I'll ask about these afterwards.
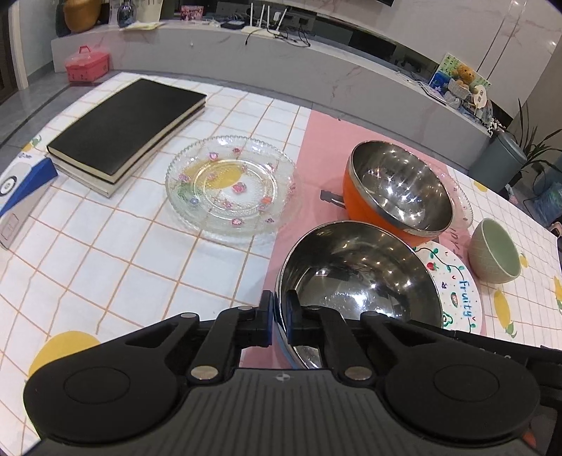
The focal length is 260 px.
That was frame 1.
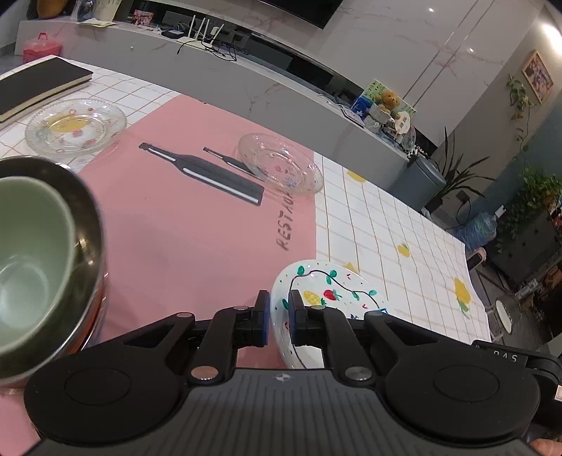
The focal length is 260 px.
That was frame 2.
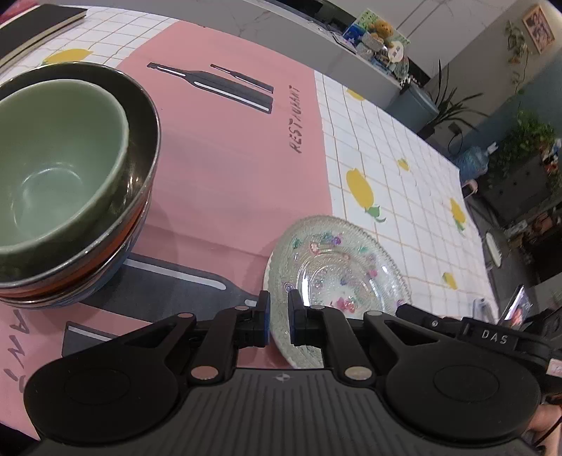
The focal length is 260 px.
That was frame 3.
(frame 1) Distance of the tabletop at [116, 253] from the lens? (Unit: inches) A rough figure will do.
The tabletop at [116, 253] is at a depth of 8 inches.
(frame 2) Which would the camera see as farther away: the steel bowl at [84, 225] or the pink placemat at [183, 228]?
Between the steel bowl at [84, 225] and the pink placemat at [183, 228], the one lying at greater depth is the pink placemat.
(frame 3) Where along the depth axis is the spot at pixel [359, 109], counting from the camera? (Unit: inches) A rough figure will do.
Looking through the camera, the spot at pixel [359, 109] is about 18 inches away.
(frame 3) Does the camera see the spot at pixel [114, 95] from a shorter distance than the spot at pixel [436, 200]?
Yes.
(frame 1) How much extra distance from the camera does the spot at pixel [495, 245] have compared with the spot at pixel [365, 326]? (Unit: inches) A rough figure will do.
The offset in depth of the spot at pixel [495, 245] relative to the spot at pixel [365, 326] is 8 inches.
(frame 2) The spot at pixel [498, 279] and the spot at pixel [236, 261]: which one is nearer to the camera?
Comparing the spot at pixel [498, 279] with the spot at pixel [236, 261], the nearer to the camera is the spot at pixel [236, 261].
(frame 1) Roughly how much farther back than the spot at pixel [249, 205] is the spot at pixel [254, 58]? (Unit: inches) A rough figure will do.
How much farther the spot at pixel [254, 58] is than the spot at pixel [249, 205] from the camera: 33 inches.
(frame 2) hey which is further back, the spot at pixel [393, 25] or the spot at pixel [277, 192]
For the spot at pixel [393, 25] versus the spot at pixel [277, 192], the deeper object is the spot at pixel [393, 25].
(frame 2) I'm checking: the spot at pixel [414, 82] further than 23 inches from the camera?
Yes.
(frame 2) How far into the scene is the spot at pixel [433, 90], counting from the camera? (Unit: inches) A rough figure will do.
The estimated depth of the spot at pixel [433, 90] from the camera is 52 inches.
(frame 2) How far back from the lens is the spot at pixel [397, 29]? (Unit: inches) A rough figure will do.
Seen from the camera, the spot at pixel [397, 29] lies at a depth of 43 inches.
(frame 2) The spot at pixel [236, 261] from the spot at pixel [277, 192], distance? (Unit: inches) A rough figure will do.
Going straight from the spot at pixel [236, 261] to the spot at pixel [277, 192] covers 6 inches.
